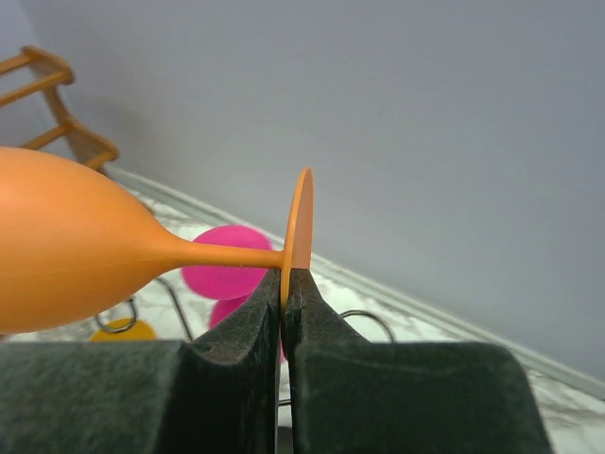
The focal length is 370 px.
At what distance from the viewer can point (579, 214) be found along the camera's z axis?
1.463 ft

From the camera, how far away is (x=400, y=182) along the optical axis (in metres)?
0.537

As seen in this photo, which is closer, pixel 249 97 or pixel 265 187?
pixel 249 97

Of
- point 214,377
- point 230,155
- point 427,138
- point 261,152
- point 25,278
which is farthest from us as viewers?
point 230,155

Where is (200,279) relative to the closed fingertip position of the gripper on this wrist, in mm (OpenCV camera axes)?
(-74, 21, 141)

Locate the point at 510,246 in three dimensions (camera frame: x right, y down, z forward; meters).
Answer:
(0.292, 0.025, 0.522)

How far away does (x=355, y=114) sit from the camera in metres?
0.500

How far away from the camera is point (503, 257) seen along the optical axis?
540mm

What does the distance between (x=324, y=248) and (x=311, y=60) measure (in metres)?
0.352

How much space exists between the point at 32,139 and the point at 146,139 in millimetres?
205

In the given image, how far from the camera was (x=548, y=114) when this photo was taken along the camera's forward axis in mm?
392

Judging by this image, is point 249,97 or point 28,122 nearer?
point 249,97

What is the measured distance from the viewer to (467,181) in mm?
487

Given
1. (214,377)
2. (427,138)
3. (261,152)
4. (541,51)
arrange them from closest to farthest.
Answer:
(214,377), (541,51), (427,138), (261,152)

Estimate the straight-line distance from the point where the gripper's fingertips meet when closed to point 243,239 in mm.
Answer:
174

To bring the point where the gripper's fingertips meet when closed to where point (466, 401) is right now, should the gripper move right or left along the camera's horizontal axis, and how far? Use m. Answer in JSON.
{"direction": "right", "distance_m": 0.021}

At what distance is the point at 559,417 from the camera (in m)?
0.562

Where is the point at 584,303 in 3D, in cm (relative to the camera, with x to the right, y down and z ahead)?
(40.2, 10.6, 52.7)

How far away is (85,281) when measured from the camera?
0.441 feet

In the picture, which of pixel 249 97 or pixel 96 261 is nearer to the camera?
pixel 96 261

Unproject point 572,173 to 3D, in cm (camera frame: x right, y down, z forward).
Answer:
(30.6, -6.3, 42.0)

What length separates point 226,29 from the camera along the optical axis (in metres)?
0.501

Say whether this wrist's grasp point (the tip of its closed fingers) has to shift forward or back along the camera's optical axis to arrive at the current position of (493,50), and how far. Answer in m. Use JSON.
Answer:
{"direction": "forward", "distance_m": 0.228}

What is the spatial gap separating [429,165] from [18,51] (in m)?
0.736

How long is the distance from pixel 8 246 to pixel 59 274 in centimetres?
1.8

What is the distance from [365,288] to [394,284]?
5.5 centimetres

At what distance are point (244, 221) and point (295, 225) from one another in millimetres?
652
